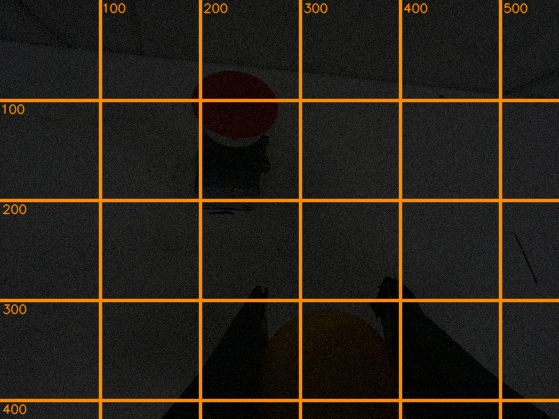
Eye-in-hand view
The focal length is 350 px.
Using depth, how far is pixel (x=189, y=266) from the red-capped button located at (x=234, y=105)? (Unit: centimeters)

9.0 cm

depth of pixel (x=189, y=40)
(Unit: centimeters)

24.1 cm

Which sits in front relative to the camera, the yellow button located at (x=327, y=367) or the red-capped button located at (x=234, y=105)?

The yellow button

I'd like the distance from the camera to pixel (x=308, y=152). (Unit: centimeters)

24.3 cm

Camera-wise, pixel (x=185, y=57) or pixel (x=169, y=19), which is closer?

Pixel (x=169, y=19)

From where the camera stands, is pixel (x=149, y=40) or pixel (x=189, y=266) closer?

Pixel (x=189, y=266)

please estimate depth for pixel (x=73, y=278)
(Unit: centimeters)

17.4 cm

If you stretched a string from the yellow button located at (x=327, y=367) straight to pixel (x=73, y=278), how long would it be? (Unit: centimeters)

15.0 cm

